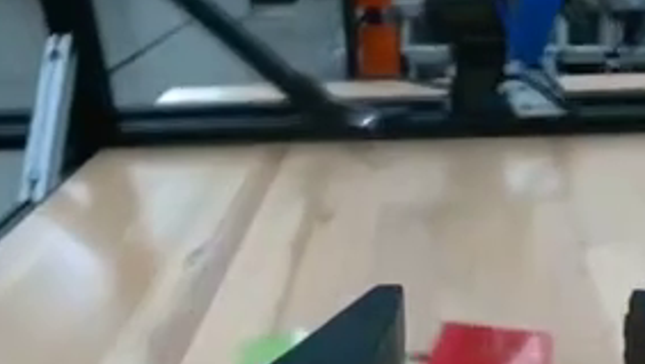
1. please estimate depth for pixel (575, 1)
~2207 mm
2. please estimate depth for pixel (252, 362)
~364 mm
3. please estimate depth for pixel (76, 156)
~718 mm
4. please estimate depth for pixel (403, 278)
~466 mm
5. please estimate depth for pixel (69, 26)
~690 mm
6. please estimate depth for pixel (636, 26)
~2166 mm
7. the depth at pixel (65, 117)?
~683 mm
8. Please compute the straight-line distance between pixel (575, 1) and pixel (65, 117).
~1892 mm
